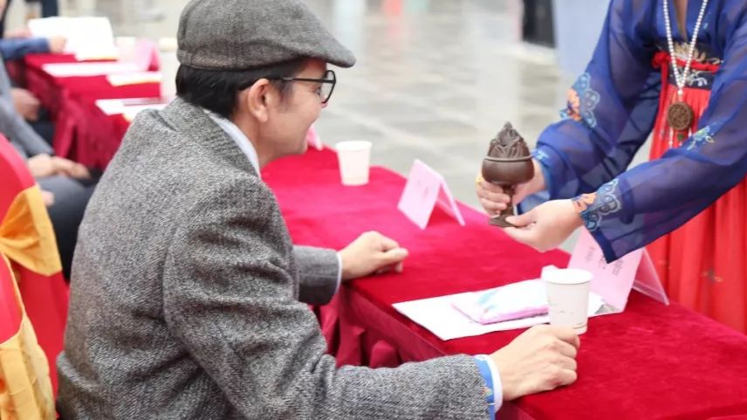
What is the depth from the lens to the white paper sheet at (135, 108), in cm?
341.4
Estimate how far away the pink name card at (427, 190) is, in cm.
228.1
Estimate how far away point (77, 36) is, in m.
4.523
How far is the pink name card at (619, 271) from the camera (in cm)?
178.8
